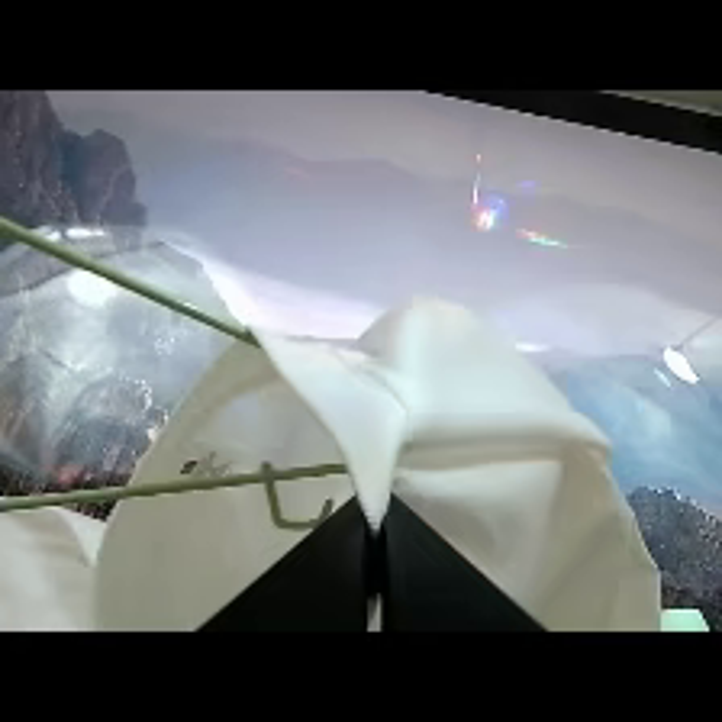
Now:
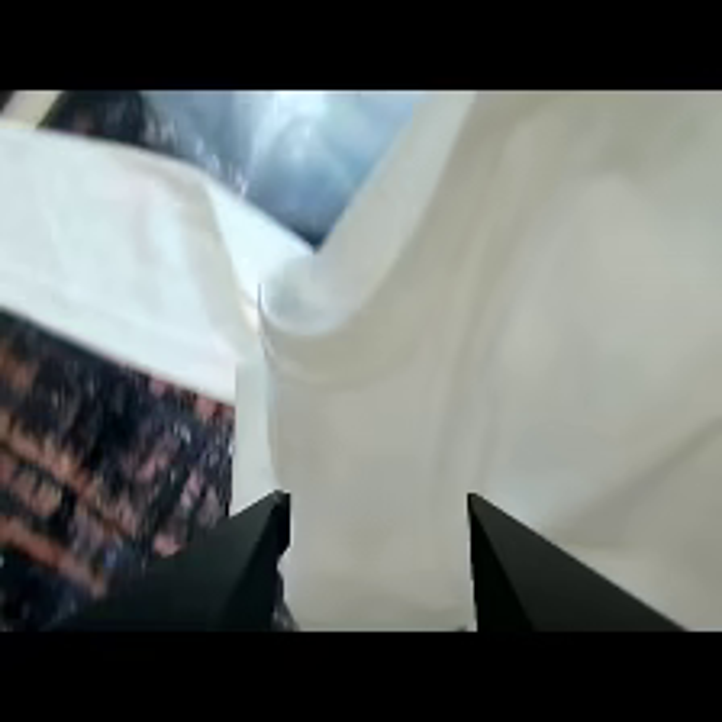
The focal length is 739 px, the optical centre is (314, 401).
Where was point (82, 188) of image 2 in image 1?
out of view
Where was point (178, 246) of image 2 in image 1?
[41, 562]
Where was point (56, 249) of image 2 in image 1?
out of view
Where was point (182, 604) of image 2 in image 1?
on the gripper
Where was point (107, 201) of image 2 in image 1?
out of view
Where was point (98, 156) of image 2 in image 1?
out of view
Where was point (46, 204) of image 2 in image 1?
out of view
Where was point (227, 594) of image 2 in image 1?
on the gripper
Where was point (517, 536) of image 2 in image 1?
on the gripper
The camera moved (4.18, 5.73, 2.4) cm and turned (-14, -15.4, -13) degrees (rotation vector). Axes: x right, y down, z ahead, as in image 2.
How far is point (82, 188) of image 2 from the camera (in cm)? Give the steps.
In image 1: out of view, so can't triangulate
Depth by eye ≈ 51.5 cm
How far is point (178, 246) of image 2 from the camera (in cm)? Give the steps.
In image 1: (41, 562)
Lens distortion: small
Corrected for the turn = (41, 562) rotated by (14, 15.4, 13) degrees = (246, 337)
Shift in y = 337 - 246 = 91 px
Pixels from centre = 337 - 401 = -64 px
Depth = (focal length · move down - pixels from centre · move ahead) / shift = (739 · 5.73 - (-64) · 2.4) / 91 = (4234.47 - (-153.6)) / 91 = 4388.07 / 91 = 48.2 cm
